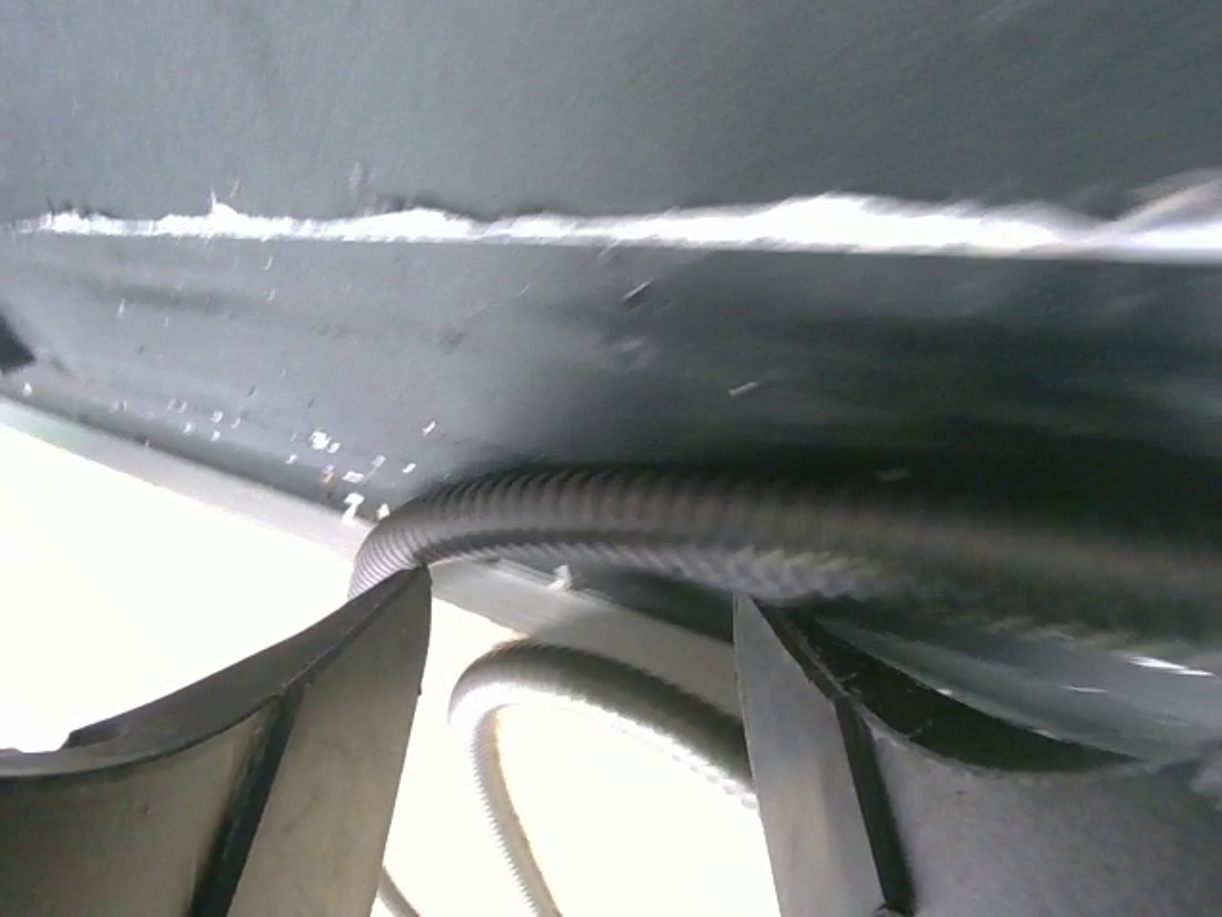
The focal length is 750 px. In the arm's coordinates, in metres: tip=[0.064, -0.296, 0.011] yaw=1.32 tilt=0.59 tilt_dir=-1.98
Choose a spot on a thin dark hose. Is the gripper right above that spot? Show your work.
Thin dark hose: pixel (631, 702)
Where the gripper would land: (601, 565)
Error right in the picture ≈ 0.018 m
Error up in the picture ≈ -0.016 m
Picture right, in the arm's axes = (cos(yaw), sin(yaw)) = (cos(1.32), sin(1.32)) = (0.248, 0.969)
Picture up, in the arm's axes = (-sin(yaw), cos(yaw)) = (-0.969, 0.248)
Move = error right × picture right + error up × picture up = 0.018 × (0.248, 0.969) + (-0.016) × (-0.969, 0.248) = (0.020, 0.013) m
Target = tip + move = (0.064, -0.296) + (0.020, 0.013) = (0.084, -0.283) m
Length of the move = √(0.020² + 0.013²) = 0.024 m
Lined up (within 0.02 m)? 0.024 ≥ 0.02, so no
